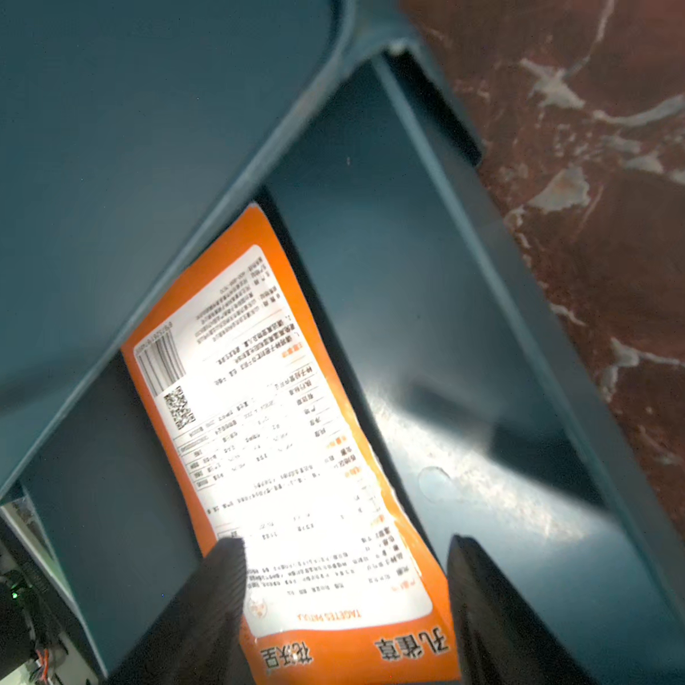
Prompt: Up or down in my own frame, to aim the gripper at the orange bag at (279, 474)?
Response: down

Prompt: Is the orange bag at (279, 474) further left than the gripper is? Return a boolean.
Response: true

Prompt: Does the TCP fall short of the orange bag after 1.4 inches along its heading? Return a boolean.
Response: true

